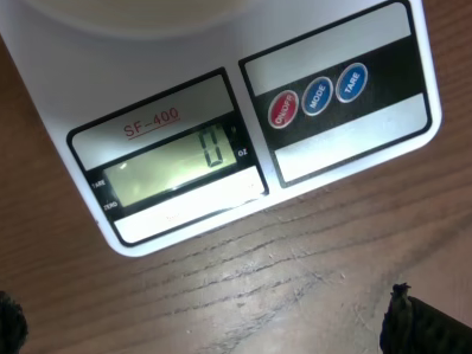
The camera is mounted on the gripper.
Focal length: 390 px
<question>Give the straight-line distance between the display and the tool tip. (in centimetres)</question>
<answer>Roughly 7.7 centimetres.</answer>
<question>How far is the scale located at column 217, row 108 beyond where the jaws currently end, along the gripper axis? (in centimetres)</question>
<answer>Roughly 7.9 centimetres.</answer>
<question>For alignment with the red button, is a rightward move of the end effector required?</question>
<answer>Yes.</answer>
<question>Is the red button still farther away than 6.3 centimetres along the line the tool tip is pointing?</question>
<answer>Yes.</answer>
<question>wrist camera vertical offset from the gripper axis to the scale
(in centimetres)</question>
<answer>Up: 3.2 centimetres.</answer>
